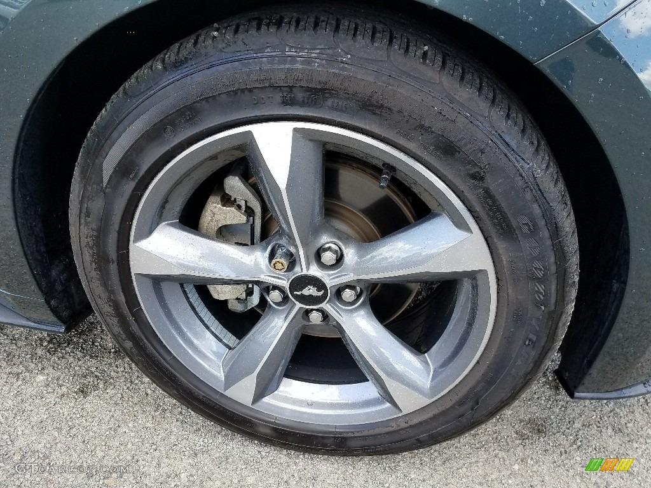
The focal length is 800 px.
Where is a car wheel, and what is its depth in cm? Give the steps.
Pixel: (324, 233)
Endpoints: (82, 155), (570, 311)
Apparent size = √((570 - 82)² + (311 - 155)²) = 512 px
True size ≈ 69.7 cm
Distance from the camera = focal length × true size / apparent size = 800 × 69.7 / 512 = 108.9 cm
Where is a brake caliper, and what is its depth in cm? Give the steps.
Pixel: (234, 229)
Endpoints: (231, 174), (238, 311)
Apparent size = √((238 - 231)² + (311 - 174)²) = 137 px
True size ≈ 20.5 cm
Distance from the camera = focal length × true size / apparent size = 800 × 20.5 / 137 = 119.7 cm
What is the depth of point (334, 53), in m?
0.98
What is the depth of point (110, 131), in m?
1.05
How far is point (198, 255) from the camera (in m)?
1.14
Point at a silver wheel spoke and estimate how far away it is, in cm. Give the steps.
Pixel: (417, 253)
Endpoints: (331, 279), (486, 246)
Apparent size = √((486 - 331)² + (279 - 246)²) = 158 px
True size ≈ 21.2 cm
Distance from the camera = focal length × true size / apparent size = 800 × 21.2 / 158 = 107.3 cm
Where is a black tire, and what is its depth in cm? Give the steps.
Pixel: (379, 108)
Endpoints: (102, 115), (574, 268)
Apparent size = √((574 - 102)² + (268 - 115)²) = 496 px
True size ≈ 62.8 cm
Distance from the camera = focal length × true size / apparent size = 800 × 62.8 / 496 = 101.3 cm
